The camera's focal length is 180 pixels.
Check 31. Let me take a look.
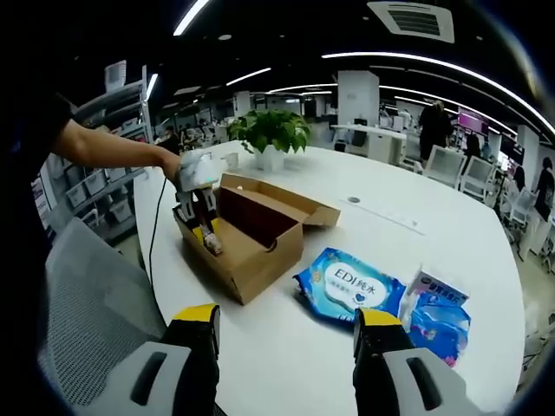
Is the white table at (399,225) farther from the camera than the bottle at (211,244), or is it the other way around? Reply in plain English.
Looks like the white table.

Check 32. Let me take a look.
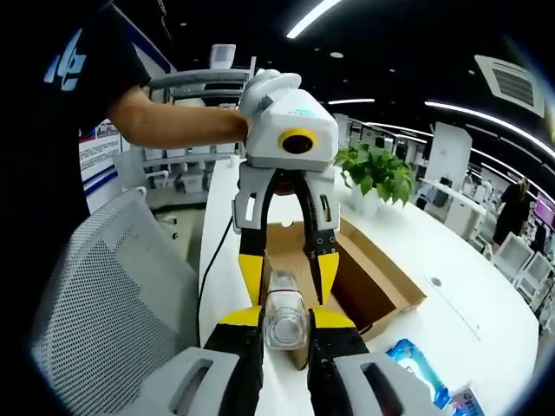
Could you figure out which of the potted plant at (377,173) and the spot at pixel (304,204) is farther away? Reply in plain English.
My answer is the potted plant at (377,173).

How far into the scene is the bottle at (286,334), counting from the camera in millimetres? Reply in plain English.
Roughly 94 mm from the viewpoint.

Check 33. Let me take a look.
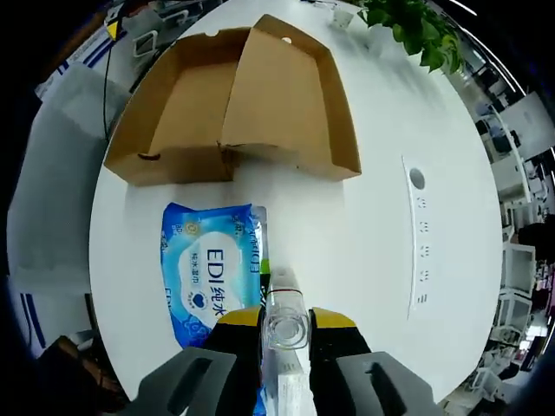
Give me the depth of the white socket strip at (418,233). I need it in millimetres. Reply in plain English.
The white socket strip at (418,233) sits about 249 mm away.

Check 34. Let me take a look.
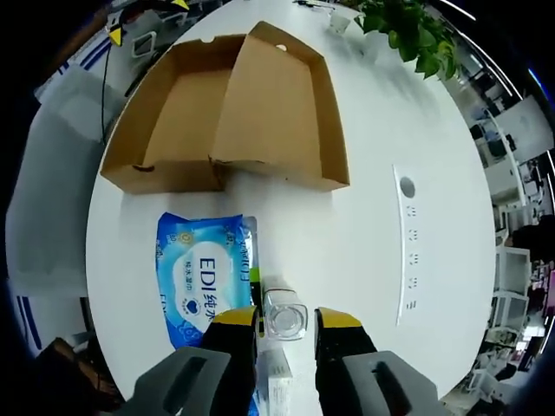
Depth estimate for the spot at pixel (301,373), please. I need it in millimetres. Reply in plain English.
About 207 mm.

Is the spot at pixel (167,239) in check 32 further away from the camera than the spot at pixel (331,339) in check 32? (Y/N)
Y

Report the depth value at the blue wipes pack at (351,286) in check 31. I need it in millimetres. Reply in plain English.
Maybe 267 mm.

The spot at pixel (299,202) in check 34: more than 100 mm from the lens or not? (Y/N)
Y

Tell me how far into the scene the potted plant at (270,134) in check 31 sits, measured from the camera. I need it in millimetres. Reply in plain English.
Close to 699 mm.

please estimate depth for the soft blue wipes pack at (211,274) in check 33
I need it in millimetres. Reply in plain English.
It's 176 mm away.

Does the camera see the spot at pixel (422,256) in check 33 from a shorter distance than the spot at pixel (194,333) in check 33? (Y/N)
N

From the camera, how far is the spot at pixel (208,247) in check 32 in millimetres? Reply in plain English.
Estimated at 447 mm.

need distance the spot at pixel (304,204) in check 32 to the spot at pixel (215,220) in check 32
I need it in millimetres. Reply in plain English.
Just about 471 mm.

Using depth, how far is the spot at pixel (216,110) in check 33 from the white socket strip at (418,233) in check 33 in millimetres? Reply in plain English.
It's about 382 mm.

